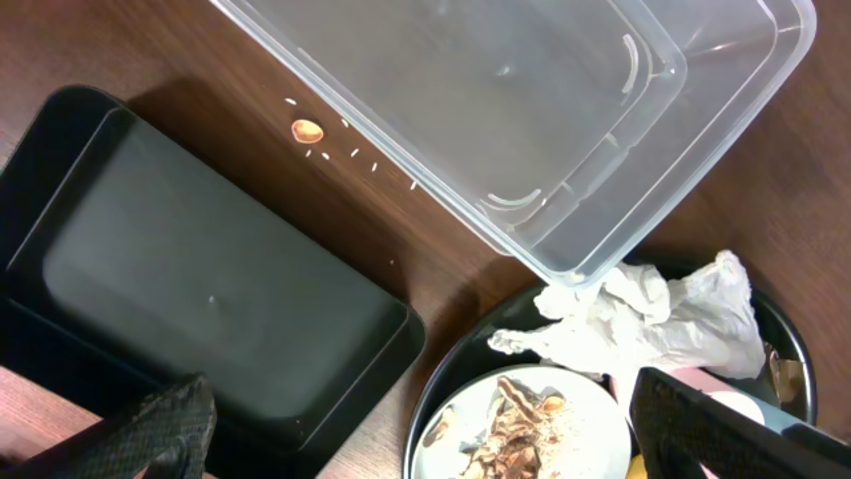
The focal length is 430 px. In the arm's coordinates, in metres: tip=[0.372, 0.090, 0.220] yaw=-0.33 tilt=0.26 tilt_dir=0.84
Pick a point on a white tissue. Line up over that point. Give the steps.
White tissue: pixel (640, 321)
Where the gripper would land: (394, 219)
Offset right in the picture ≈ 0.179 m
Offset up in the picture ≈ -0.072 m
Picture right, in the arm's axes = (cos(yaw), sin(yaw)) = (cos(-0.33), sin(-0.33)) = (0.946, -0.324)
Picture up, in the arm's axes = (-sin(yaw), cos(yaw)) = (0.324, 0.946)
Move = offset right · picture right + offset up · picture up = 0.179 · (0.946, -0.324) + (-0.072) · (0.324, 0.946) = (0.146, -0.126) m
Goal = tip + move = (0.372, 0.090) + (0.146, -0.126) = (0.518, -0.036) m
Distance to move = √(0.146² + (-0.126)²) = 0.193 m
Lined up before moving (within 0.02 m)? 0.193 ≥ 0.02, so no
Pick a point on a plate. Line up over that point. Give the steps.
Plate: pixel (599, 450)
Where the gripper would land: (394, 219)
Offset right in the picture ≈ 0.172 m
Offset up in the picture ≈ -0.200 m
Picture right, in the arm's axes = (cos(yaw), sin(yaw)) = (cos(-0.33), sin(-0.33)) = (0.946, -0.324)
Picture up, in the arm's axes = (-sin(yaw), cos(yaw)) = (0.324, 0.946)
Move = offset right · picture right + offset up · picture up = 0.172 · (0.946, -0.324) + (-0.200) · (0.324, 0.946) = (0.098, -0.245) m
Goal = tip + move = (0.372, 0.090) + (0.098, -0.245) = (0.470, -0.155) m
Distance to move = √(0.098² + (-0.245)²) = 0.264 m
Lined up before moving (within 0.02 m)? 0.264 ≥ 0.02, so no
